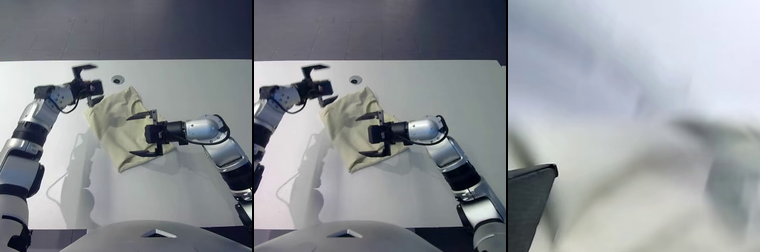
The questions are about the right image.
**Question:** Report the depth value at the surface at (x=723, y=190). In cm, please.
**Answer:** around 20.0 cm

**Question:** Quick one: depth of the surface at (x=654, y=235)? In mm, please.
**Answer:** around 151 mm

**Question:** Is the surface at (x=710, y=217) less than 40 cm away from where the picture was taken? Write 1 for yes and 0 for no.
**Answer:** 1

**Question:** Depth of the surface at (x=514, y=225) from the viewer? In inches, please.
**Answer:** around 3.0 in

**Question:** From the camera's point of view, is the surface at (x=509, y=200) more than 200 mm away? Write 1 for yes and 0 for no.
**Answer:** 0

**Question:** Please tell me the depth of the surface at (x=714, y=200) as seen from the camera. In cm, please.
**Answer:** around 18.9 cm

